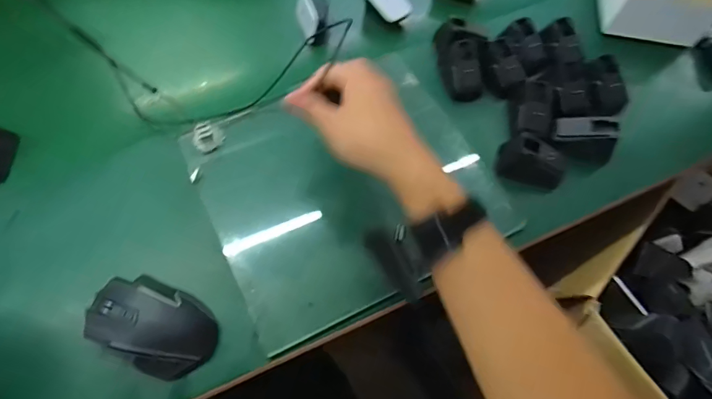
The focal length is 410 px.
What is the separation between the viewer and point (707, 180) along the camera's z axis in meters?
0.650

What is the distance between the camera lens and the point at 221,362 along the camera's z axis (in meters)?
0.372

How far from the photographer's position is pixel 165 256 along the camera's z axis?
0.453 m

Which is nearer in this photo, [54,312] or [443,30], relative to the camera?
[54,312]

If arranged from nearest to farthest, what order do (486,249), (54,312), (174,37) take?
(486,249)
(54,312)
(174,37)

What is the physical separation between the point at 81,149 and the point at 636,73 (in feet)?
2.512

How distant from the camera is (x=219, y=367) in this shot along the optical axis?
1.214 feet

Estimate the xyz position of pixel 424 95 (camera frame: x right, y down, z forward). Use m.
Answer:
(0.083, -0.132, 0.527)

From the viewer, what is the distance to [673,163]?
21.58 inches

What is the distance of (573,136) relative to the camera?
1.591ft

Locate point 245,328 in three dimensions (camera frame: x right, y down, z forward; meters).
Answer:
(-0.106, 0.124, 0.384)

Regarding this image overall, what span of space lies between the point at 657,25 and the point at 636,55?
0.145ft

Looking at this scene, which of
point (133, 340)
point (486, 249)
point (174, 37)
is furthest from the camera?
point (174, 37)

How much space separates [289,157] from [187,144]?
0.447 feet

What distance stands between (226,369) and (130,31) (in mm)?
719

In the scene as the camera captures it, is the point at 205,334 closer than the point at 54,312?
Yes

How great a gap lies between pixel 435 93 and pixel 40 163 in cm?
49.5

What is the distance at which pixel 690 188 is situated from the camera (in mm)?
644

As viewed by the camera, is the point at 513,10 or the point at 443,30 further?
the point at 513,10

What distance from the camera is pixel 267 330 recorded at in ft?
1.264

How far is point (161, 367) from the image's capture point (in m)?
0.356

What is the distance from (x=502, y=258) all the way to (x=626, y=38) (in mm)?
521

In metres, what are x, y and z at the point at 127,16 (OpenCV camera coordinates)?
(-0.445, -0.355, 0.749)
